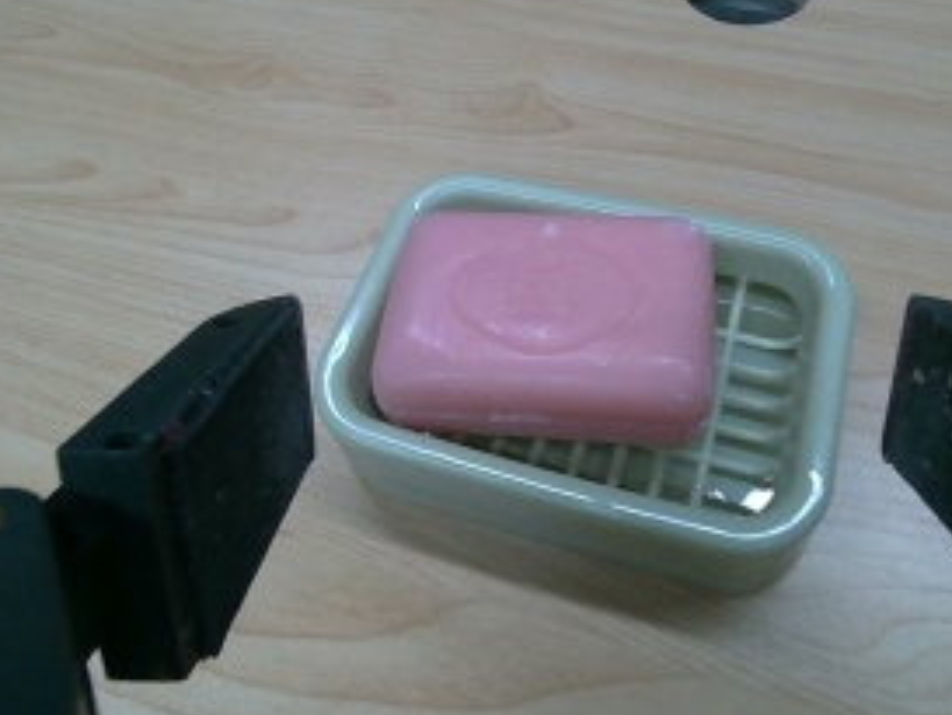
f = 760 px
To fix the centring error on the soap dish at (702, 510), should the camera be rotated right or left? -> Right.
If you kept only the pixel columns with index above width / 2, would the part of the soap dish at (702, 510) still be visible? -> Yes.
